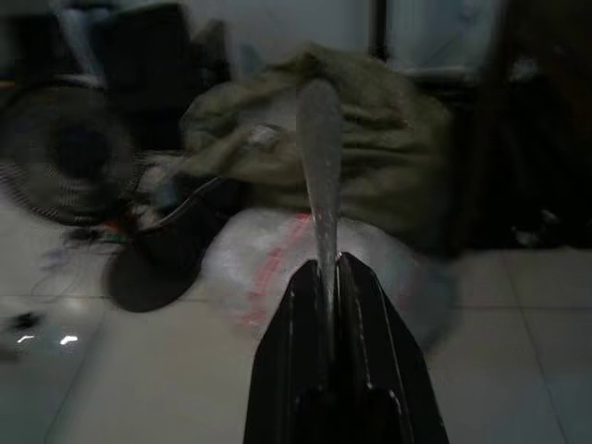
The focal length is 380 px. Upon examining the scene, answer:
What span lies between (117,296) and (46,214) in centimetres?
30.5

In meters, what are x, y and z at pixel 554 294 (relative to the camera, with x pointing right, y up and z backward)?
(0.591, -0.173, -0.880)

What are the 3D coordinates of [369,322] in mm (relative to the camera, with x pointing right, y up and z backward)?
(14, -20, -76)

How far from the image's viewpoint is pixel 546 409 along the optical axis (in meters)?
0.734

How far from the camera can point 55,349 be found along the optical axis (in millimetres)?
933

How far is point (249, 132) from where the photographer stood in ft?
2.481

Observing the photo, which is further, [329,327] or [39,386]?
[39,386]

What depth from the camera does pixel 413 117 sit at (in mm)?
798

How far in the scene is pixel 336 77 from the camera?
87.3 cm

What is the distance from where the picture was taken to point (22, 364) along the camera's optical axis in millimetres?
917

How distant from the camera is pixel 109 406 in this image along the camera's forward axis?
827 millimetres

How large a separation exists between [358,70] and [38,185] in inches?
29.14

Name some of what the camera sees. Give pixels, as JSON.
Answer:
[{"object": "silver spoon", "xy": [318, 176]}]

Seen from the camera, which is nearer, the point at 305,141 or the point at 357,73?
the point at 305,141

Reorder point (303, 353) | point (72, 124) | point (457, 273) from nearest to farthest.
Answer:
point (303, 353), point (72, 124), point (457, 273)

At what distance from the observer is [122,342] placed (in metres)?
0.917

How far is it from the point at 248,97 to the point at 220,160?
189 mm

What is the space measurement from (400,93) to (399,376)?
856 millimetres
